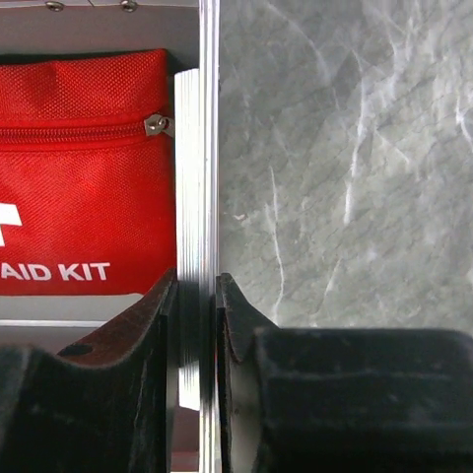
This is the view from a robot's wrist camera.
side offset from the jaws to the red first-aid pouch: left 77 mm
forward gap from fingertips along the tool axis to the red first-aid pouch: 48 mm
